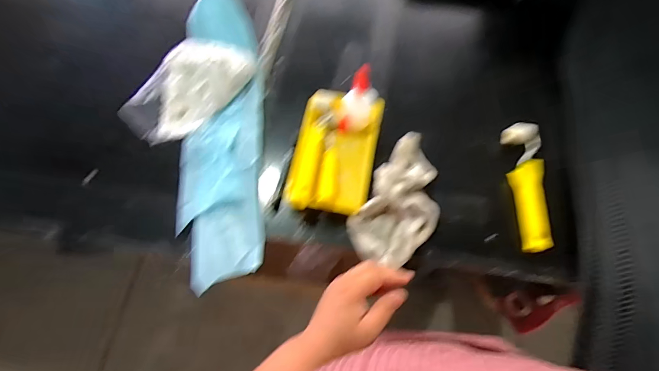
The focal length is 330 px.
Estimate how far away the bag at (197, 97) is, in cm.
56.5
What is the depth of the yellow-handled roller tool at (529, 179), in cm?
50.8
